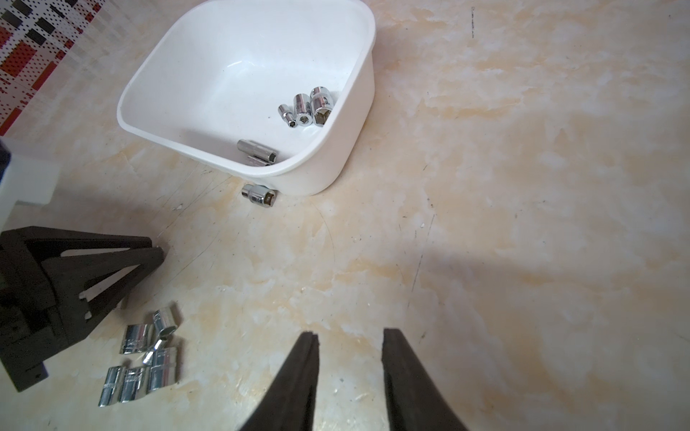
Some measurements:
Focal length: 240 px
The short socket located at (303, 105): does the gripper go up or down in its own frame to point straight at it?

up

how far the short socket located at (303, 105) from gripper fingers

21.7 cm

